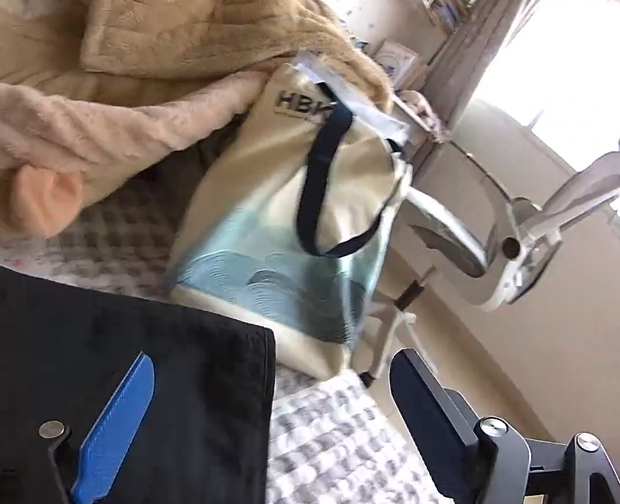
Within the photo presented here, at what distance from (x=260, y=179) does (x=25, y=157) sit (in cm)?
23.3

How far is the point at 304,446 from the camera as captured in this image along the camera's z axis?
299 millimetres

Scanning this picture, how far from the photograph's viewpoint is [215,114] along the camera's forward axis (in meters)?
0.37

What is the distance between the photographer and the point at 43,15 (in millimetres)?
314

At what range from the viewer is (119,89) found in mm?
388

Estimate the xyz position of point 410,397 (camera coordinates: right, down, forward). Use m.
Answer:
(0.031, 0.044, 0.101)

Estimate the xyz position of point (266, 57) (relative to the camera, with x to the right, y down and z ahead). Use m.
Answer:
(-0.051, -0.249, 0.417)

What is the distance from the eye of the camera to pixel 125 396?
0.09 meters

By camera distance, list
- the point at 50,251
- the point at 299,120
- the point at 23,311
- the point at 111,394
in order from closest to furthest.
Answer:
the point at 111,394, the point at 23,311, the point at 50,251, the point at 299,120

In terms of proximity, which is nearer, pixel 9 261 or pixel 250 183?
pixel 9 261

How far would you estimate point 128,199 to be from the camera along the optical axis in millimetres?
418

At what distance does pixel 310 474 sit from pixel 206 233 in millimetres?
251

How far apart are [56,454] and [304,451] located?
0.28 metres

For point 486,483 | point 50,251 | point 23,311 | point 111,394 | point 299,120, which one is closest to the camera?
point 486,483

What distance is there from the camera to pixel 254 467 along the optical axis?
9.68 inches

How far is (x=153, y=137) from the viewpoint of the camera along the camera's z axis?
309 millimetres

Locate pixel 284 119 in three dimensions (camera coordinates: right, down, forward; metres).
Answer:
(-0.027, -0.149, 0.391)

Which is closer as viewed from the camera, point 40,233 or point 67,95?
point 40,233

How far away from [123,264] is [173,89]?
0.794ft

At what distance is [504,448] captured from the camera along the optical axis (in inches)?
2.57

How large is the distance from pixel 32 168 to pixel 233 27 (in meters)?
0.32

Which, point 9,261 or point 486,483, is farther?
point 9,261

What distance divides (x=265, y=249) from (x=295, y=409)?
164 millimetres
